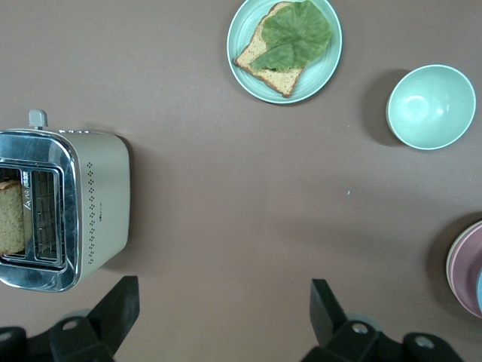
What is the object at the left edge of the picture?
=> The object at the left edge is a toaster.
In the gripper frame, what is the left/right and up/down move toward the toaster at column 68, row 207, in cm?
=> Left 24.8 cm, up 0.4 cm
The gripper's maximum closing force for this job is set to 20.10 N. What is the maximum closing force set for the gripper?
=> The maximum closing force is set to 20.10 N.
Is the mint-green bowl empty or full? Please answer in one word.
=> Empty
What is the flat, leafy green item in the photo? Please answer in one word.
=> Lettuce
